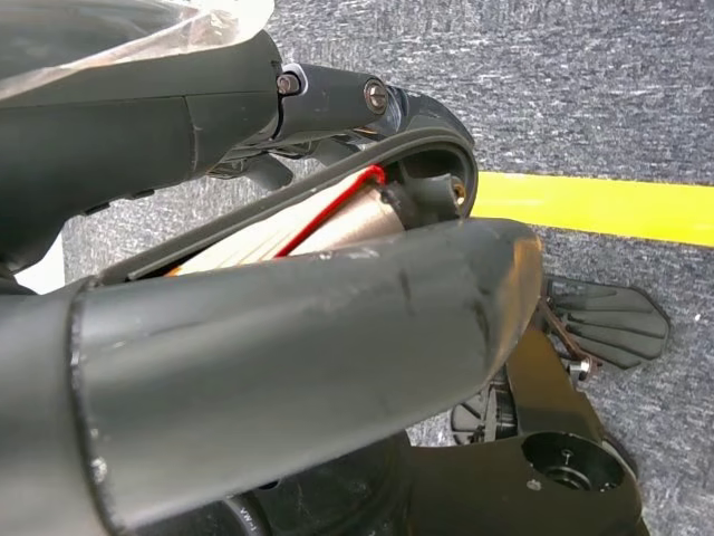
Prompt: Taking depth into account, what's the distance between the spot at pixel (697, 84) and the spot at pixel (697, 30)? In metres, please.
Response: Approximately 0.052 m

Prompt: Is the gap between the camera and the spot at pixel (557, 154) smaller than 0.41 m? True or false?
Response: False

Prompt: How far is the spot at pixel (697, 30) from me, looking through this camera? In metres, please.
Response: Approximately 0.486 m

Prompt: Compare the depth of the spot at pixel (697, 84) and the spot at pixel (588, 256); which is closer to the camera?
Response: The spot at pixel (697, 84)

Prompt: is the spot at pixel (619, 108) closer than 0.8 m to the camera
True or false?
Response: True

Prompt: Is the camera more than 1.4 m away from the spot at pixel (609, 230)? True or false?
Response: False

Prompt: What depth would a depth sensor at the camera report for the spot at pixel (544, 221)? In metres, please.
Response: Approximately 0.602 m

